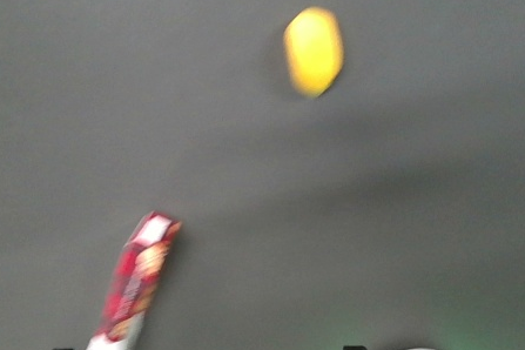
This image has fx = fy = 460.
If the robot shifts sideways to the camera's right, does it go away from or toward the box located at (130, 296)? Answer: away from
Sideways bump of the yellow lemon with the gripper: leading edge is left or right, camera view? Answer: right
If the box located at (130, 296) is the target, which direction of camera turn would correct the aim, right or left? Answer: left
